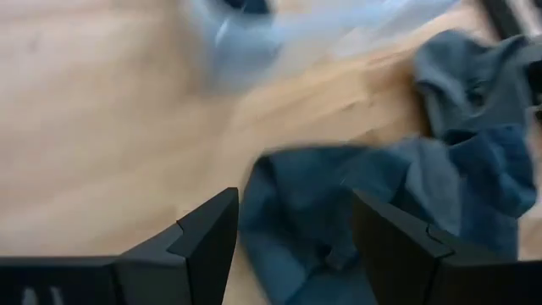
<question>Is the dark blue cap at [313, 203] left or right of the gripper, and by how much?
[A] 2.8 centimeters to the left [B] 2.8 centimeters to the right</question>
<answer>B</answer>
<question>Please tell me how far I should go up or down in the gripper's frame to center on the dark blue cap at [313, 203].
[A] 7.6 centimeters down [B] 7.6 centimeters up</question>
<answer>A</answer>
<question>Guess how far the dark blue cap at [313, 203] is from the lens.
[A] 11.8 centimeters [B] 25.9 centimeters</question>
<answer>B</answer>
